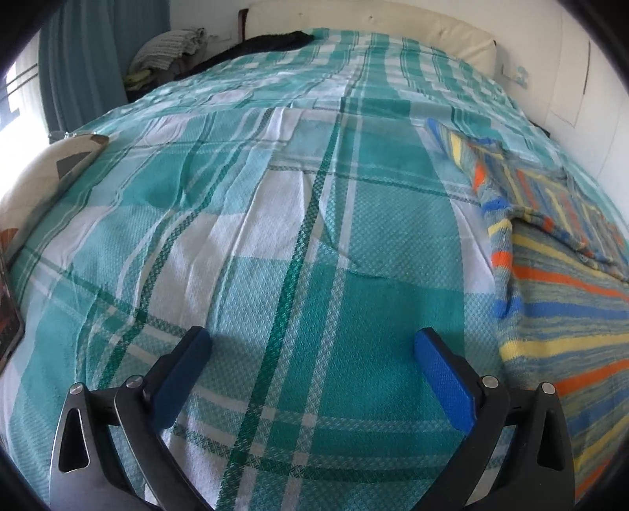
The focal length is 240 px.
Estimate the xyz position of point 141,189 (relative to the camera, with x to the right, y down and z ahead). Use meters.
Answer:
(-0.139, -0.058, 0.158)

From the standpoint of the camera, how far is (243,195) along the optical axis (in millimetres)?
147

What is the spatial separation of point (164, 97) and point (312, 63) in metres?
0.680

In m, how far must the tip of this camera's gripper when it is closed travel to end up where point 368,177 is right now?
0.106

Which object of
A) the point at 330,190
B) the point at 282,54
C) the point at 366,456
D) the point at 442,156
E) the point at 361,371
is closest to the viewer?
the point at 366,456

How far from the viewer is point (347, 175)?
0.161 m

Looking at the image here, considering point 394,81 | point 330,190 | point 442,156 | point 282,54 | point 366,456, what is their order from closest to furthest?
point 366,456 → point 330,190 → point 442,156 → point 394,81 → point 282,54

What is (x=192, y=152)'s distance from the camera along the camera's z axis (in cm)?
18.7

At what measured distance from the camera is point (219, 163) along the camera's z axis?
0.570ft

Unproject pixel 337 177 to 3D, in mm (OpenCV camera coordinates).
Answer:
(18, -56, 158)

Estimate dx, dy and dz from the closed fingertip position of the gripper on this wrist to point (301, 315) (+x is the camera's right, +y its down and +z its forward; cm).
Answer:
(-0.3, -1.2, -3.2)

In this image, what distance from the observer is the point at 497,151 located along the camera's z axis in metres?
0.221

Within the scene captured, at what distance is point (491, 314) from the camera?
0.316ft

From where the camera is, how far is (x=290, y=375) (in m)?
0.083

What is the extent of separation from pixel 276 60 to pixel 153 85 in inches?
43.41

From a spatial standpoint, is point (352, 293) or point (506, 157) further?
point (506, 157)

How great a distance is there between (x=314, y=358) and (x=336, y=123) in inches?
8.48

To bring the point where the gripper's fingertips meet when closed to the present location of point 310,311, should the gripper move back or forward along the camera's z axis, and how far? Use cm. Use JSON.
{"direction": "back", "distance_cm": 3.1}

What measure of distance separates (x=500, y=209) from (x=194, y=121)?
0.309 metres

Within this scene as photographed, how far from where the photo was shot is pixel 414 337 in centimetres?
9.4

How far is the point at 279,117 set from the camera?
21.3 centimetres

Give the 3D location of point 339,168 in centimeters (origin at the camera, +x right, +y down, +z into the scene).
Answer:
(2.1, -6.6, 16.6)

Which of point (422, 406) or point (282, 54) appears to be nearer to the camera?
point (422, 406)

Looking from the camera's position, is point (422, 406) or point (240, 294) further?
point (240, 294)

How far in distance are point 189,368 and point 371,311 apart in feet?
0.252

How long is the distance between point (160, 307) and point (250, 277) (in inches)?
1.82

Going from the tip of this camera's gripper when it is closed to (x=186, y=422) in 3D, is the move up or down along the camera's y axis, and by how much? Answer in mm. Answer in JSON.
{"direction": "down", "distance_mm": 27}
